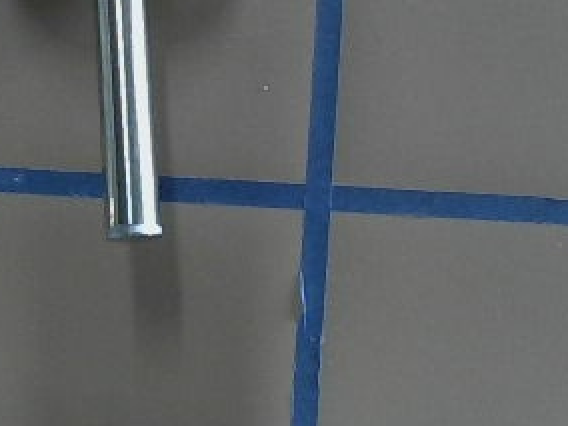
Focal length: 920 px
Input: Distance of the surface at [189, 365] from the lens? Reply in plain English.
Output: Estimated at 35.7 cm.
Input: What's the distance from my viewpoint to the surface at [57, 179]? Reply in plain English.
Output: I'd say 36.1 cm.
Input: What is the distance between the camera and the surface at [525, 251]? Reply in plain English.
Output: Somewhere near 35.0 cm.
